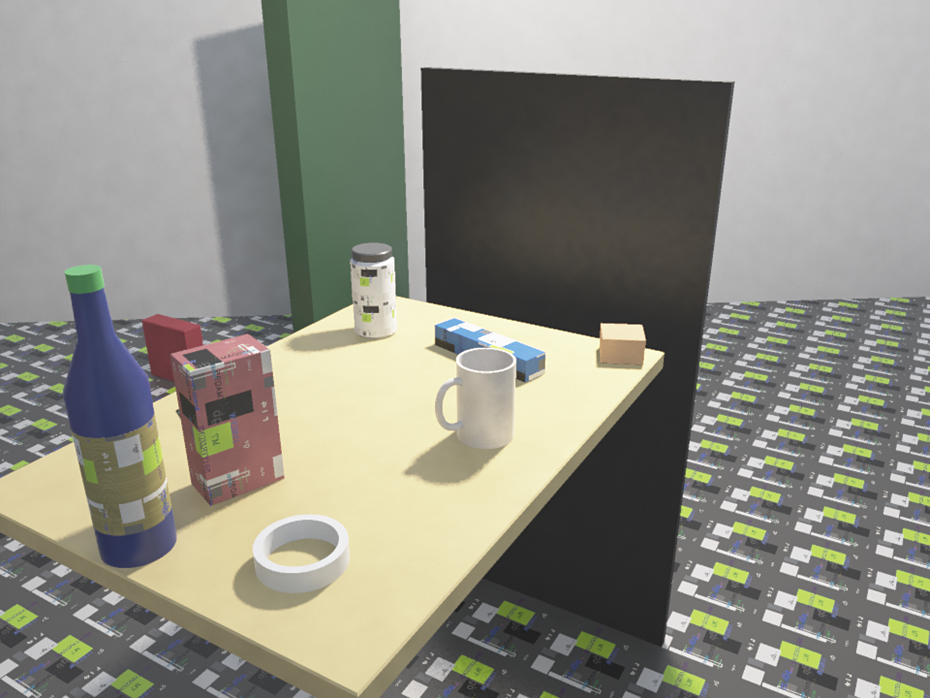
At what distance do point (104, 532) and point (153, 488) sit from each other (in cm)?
6.5

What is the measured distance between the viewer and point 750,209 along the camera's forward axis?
351.6cm

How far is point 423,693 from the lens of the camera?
5.343 feet

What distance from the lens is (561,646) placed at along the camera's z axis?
1.746m

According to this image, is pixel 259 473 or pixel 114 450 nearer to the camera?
pixel 114 450

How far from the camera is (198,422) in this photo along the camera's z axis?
861 mm

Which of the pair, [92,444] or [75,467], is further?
[75,467]

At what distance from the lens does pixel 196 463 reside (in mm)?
907

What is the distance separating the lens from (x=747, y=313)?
3556 millimetres

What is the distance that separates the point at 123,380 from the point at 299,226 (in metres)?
2.168

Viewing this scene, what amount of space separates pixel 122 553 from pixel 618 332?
30.50 inches

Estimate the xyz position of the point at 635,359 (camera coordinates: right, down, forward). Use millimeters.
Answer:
(262, 16, 1241)

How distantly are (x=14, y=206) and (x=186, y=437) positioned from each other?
2.912 metres

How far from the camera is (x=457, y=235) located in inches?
64.51

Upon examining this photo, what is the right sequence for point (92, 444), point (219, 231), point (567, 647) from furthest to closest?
point (219, 231) → point (567, 647) → point (92, 444)

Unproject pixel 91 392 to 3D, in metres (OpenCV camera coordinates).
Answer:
(-0.340, 0.039, 0.732)

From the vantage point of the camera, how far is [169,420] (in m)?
1.089
